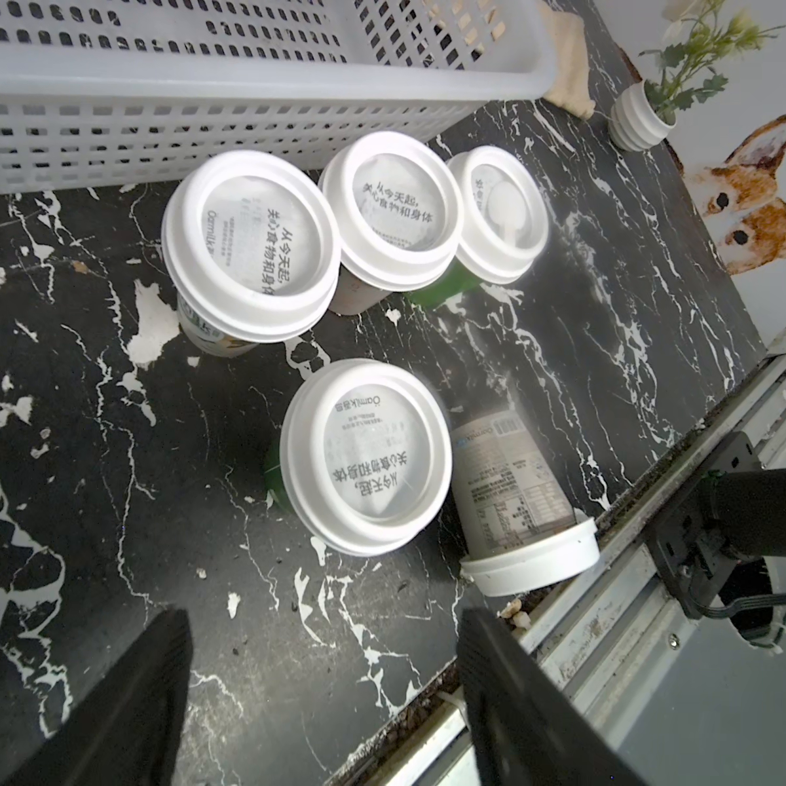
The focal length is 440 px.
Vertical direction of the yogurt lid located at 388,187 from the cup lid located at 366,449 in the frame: up
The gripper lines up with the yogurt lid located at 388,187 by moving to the right.
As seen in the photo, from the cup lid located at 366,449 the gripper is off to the left.
